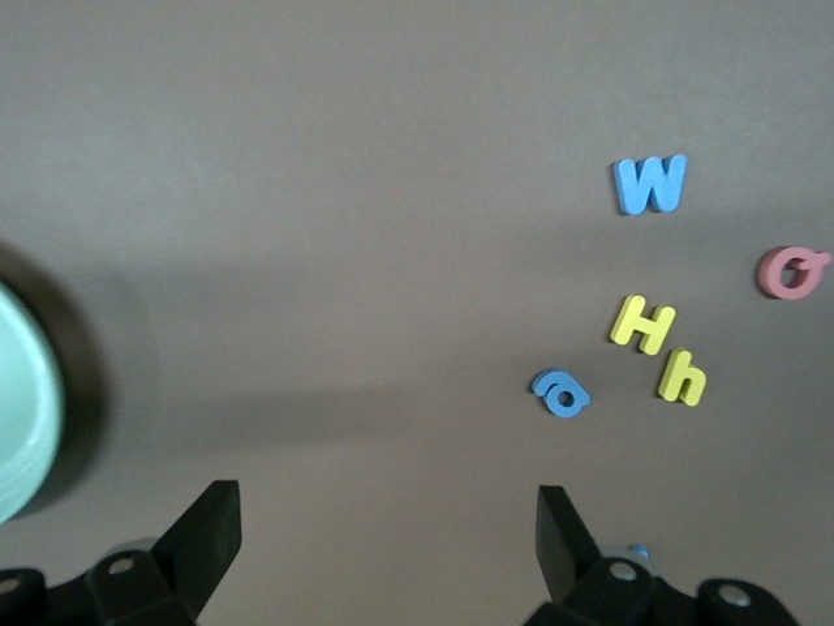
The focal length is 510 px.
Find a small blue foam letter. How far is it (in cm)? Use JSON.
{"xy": [653, 179], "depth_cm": 28.9}
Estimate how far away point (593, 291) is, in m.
0.31
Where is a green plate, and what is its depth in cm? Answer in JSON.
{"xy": [30, 374], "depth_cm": 30.6}
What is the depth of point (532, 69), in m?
0.28
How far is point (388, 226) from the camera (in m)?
0.30
